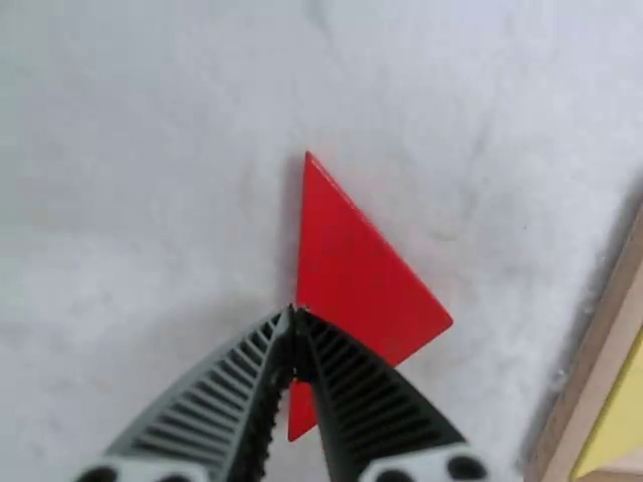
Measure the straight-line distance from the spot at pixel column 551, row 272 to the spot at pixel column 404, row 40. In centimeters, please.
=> It comes to 8.0 centimeters.
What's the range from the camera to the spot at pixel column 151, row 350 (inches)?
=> Around 5.8 inches.
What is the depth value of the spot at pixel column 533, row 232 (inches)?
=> Roughly 5.2 inches from the viewpoint.
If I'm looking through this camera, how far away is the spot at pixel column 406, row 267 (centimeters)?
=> Close to 13.1 centimeters.
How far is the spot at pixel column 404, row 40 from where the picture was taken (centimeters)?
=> Depth: 11.6 centimeters.
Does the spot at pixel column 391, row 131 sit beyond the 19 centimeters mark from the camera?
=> nope
